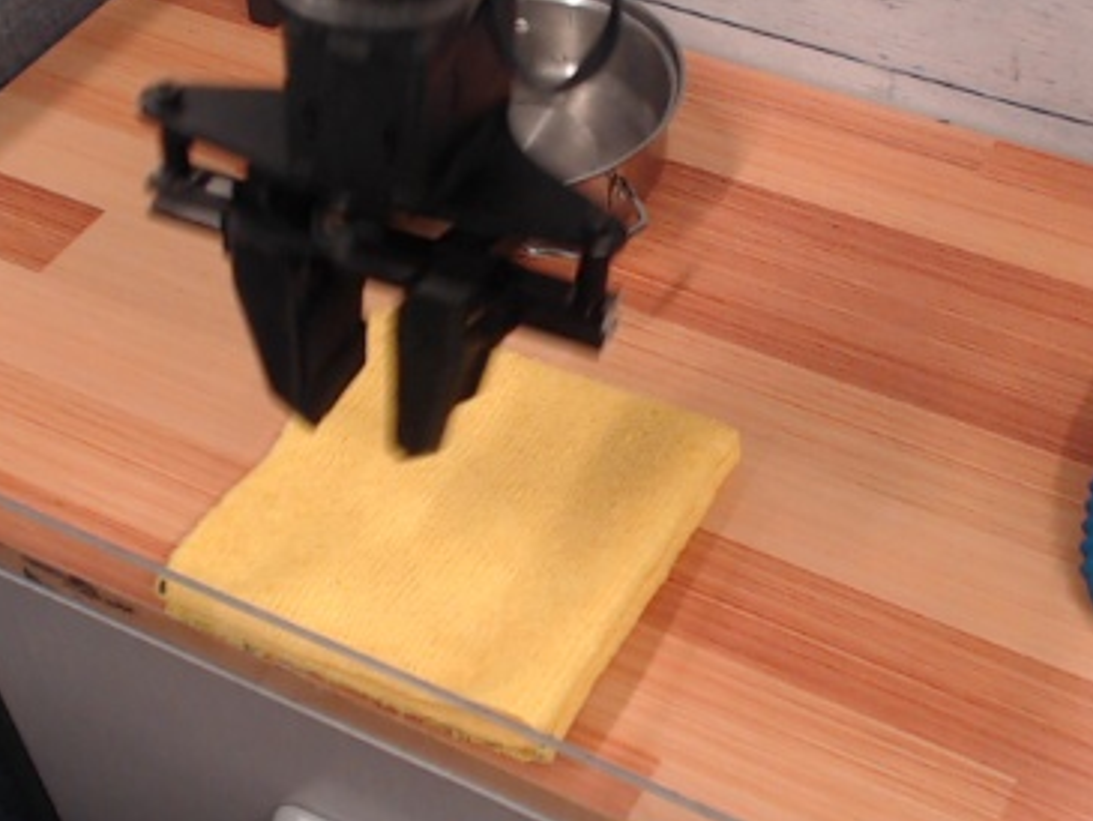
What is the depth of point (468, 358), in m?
0.367
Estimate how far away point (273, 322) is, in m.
0.379
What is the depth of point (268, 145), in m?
0.358
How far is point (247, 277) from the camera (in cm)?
37.3
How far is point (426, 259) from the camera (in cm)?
36.6
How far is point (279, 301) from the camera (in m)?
0.374
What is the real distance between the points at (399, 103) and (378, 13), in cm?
2.3
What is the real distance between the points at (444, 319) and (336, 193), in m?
0.033
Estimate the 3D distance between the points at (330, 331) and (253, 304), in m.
0.025
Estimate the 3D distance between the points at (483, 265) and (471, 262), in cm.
0.3
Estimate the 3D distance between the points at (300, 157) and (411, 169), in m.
0.024
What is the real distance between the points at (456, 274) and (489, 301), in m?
0.011
